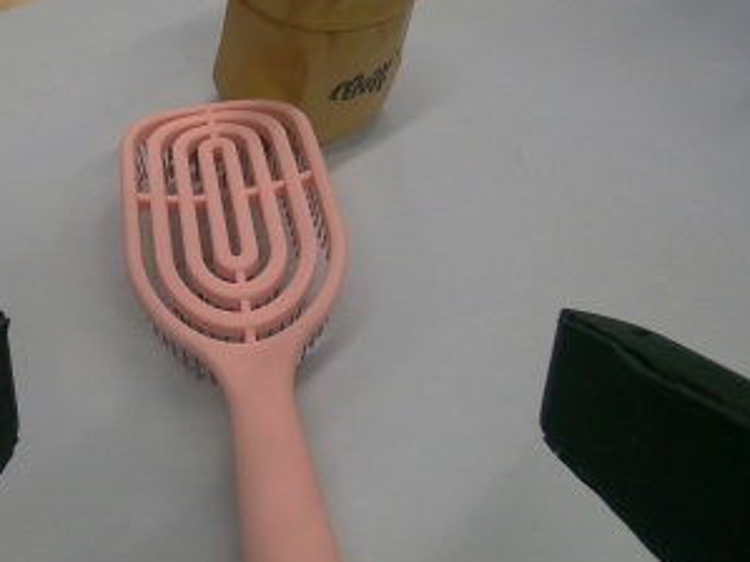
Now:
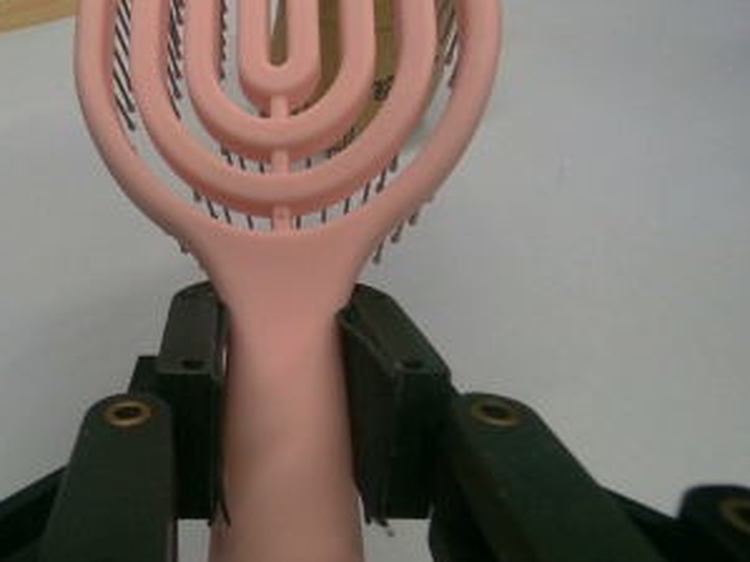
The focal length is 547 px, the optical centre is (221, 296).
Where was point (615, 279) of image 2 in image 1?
[589, 255]
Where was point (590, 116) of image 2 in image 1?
[533, 87]
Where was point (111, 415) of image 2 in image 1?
on the gripper
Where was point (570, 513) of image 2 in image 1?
on the gripper
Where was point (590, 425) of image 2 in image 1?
hidden
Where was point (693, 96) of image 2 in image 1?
[615, 58]
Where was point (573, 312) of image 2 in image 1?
[559, 295]
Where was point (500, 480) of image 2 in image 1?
on the gripper
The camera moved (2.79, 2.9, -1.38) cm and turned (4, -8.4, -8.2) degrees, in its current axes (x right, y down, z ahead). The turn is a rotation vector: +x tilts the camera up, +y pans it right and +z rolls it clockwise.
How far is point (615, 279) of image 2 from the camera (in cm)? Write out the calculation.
Match in image 1: (589, 255)
Lens distortion: small
Corrected for the turn = (589, 255) rotated by (-4, 8.4, 8.2) degrees = (719, 356)
Parallax in x = 719 − 615 = 104 px
Pixels from centre = 719 − 221 = 498 px
Depth = (focal length × move right − pixels from centre × move ahead) ÷ parallax = (547 × 2.79 − 498 × (-1.38)) ÷ 104 = (1526.13 − (-687.24)) ÷ 104 = 2213.37 ÷ 104 = 21.3 cm
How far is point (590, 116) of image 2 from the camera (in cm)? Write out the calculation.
Match in image 1: (533, 87)
Lens distortion: small
Corrected for the turn = (533, 87) rotated by (-4, 8.4, 8.2) degrees = (668, 166)
Parallax in x = 668 − 590 = 78 px
Pixels from centre = 668 − 221 = 447 px
Depth = (focal length × move right − pixels from centre × move ahead) ÷ parallax = (547 × 2.79 − 447 × (-1.38)) ÷ 78 = (1526.13 − (-616.86)) ÷ 78 = 2142.99 ÷ 78 = 27.5 cm
